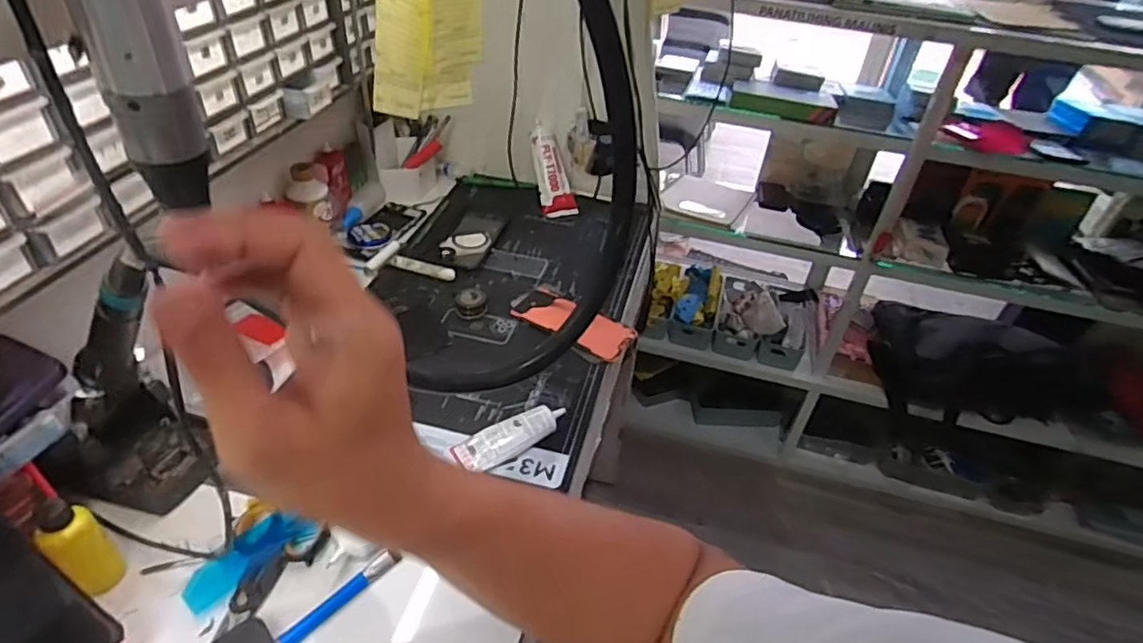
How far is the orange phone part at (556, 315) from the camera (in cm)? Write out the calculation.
Endpoints: (517, 297), (628, 348)
True size ≈ 15.6 cm
Apparent size = sqrt((628 - 517)^2 + (348 - 297)^2) = 122 px
Focal length ≈ 620 px
Depth = focal length * true size / apparent size = 620 * 15.6 / 122 = 79.3 cm
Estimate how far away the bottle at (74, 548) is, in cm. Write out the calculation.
Endpoints: (42, 505), (119, 583)
True size ≈ 8.6 cm
Apparent size = sqrt((119 - 42)^2 + (583 - 505)^2) = 110 px
Depth = focal length * true size / apparent size = 620 * 8.6 / 110 = 48.5 cm
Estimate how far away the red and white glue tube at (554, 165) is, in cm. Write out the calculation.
Endpoints: (538, 123), (565, 216)
True size ≈ 15.7 cm
Apparent size = sqrt((565 - 538)^2 + (216 - 123)^2) = 97 px
Depth = focal length * true size / apparent size = 620 * 15.7 / 97 = 100.4 cm
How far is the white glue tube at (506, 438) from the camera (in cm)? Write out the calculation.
Endpoints: (457, 463), (565, 409)
True size ≈ 12.4 cm
Apparent size = sqrt((565 - 457)^2 + (463 - 409)^2) = 121 px
Depth = focal length * true size / apparent size = 620 * 12.4 / 121 = 63.5 cm
